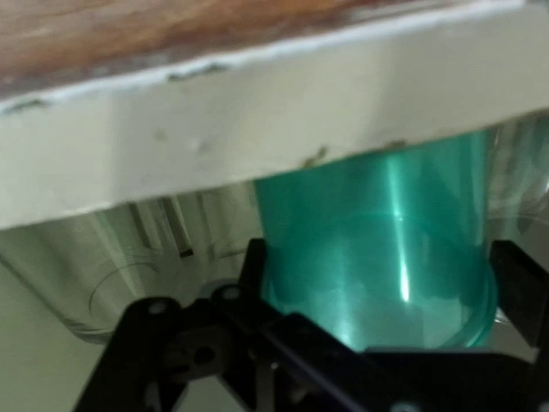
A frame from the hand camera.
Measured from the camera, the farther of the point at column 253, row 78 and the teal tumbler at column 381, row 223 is the teal tumbler at column 381, row 223.
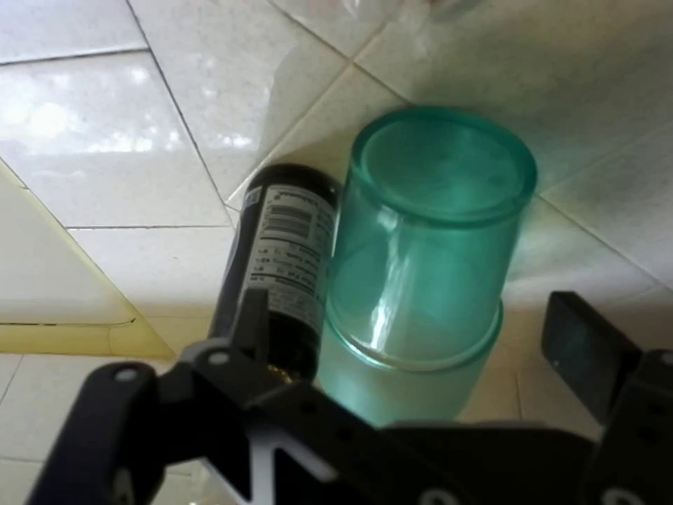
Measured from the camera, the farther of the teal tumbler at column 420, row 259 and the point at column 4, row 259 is the point at column 4, row 259.
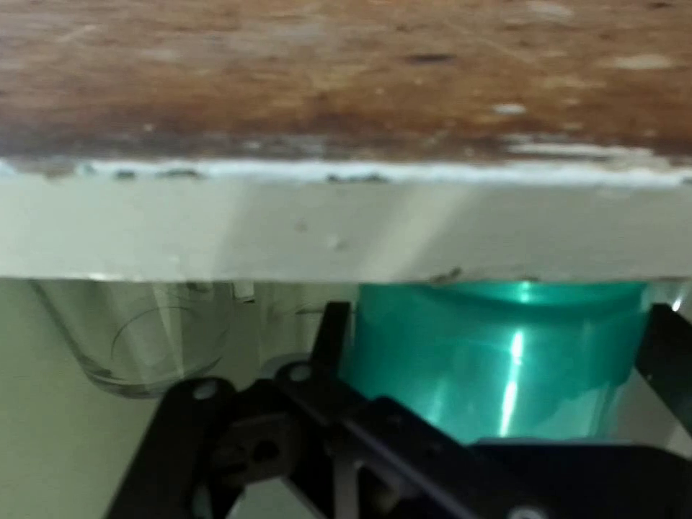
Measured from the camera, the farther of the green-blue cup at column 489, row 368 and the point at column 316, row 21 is the point at column 316, row 21.
